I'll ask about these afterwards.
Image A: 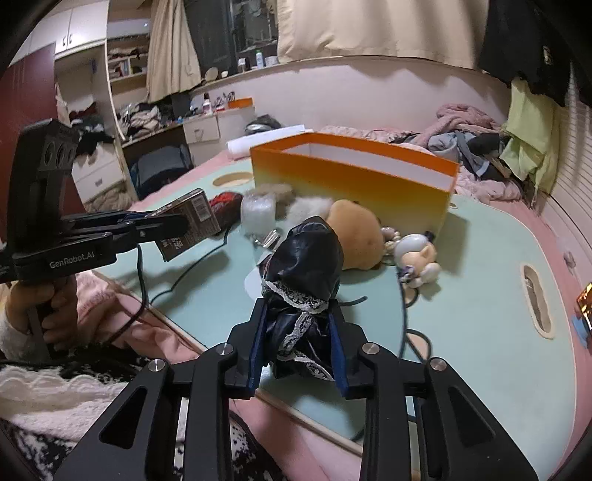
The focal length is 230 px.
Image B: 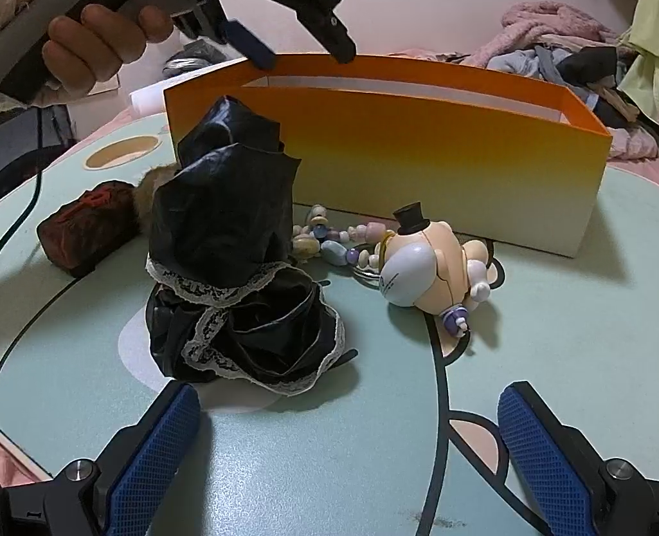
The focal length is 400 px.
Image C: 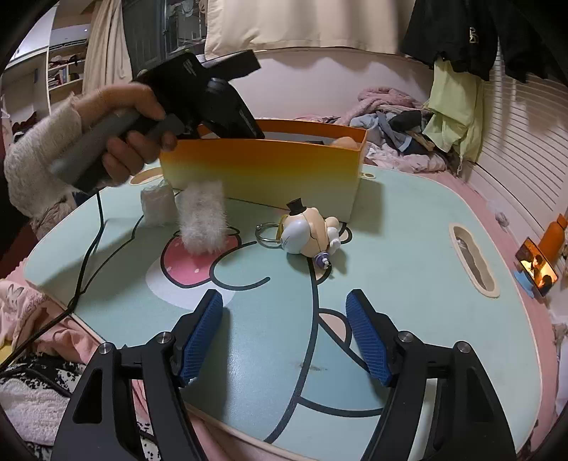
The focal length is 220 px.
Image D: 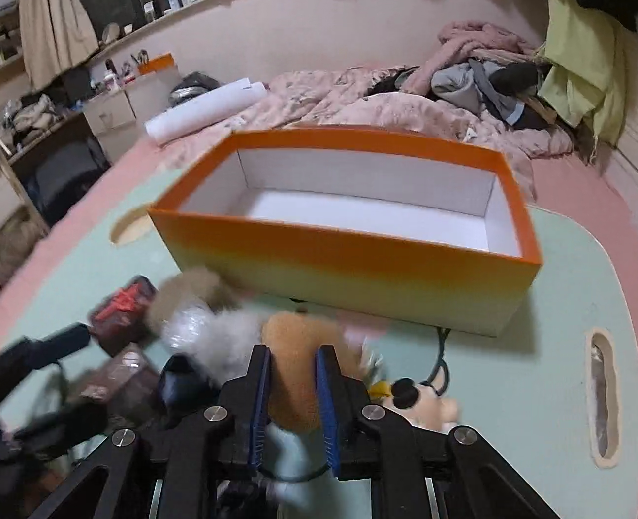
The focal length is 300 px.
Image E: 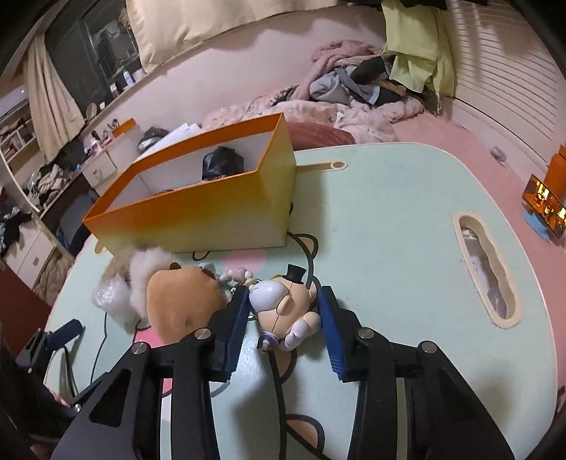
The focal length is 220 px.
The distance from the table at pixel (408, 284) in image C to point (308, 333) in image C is 8.5 centimetres.
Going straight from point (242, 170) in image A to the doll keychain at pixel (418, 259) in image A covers 35.2 centimetres.
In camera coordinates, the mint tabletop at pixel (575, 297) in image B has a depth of 16.1 centimetres.
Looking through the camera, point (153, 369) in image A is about 6.2 centimetres away.
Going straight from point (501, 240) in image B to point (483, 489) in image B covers 13.3 centimetres.
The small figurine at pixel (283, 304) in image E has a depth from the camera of 10.2 centimetres.
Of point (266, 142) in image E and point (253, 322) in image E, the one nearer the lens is point (253, 322) in image E.
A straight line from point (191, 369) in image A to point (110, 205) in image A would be 196.8 centimetres long.
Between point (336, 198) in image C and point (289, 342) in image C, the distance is 12.5 centimetres.
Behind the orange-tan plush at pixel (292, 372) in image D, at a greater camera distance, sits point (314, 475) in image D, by 2.1 centimetres.
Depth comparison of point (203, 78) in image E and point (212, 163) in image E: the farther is point (203, 78) in image E.
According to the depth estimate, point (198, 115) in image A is 124.8 centimetres from the camera.
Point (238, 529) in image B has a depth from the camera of 9.5 centimetres.
